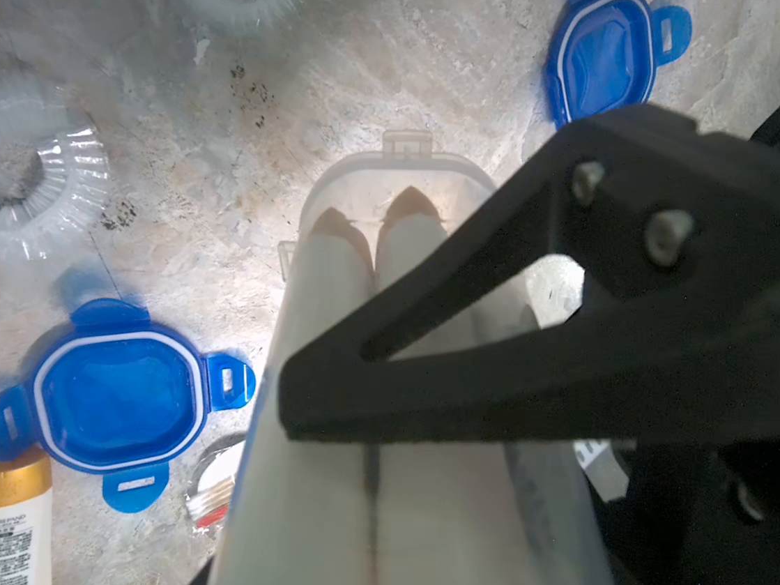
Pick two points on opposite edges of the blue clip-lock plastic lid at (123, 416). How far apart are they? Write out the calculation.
Real size ≈ 8.3 cm
Edge pixels: (50, 350), (170, 459)
Size in the image = √((170 - 50)² + (459 - 350)²) = 162 px
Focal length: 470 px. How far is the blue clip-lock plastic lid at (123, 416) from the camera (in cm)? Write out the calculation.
Depth = focal length × real size / size in the image = 470 × 8.3 / 162 = 24.1 cm
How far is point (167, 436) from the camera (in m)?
0.270
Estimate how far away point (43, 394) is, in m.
0.233
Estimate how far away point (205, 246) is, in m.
0.249
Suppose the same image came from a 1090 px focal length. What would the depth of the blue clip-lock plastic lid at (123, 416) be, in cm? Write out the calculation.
Depth = focal length × real size / size in the image = 1090 × 8.3 / 162 = 55.8 cm
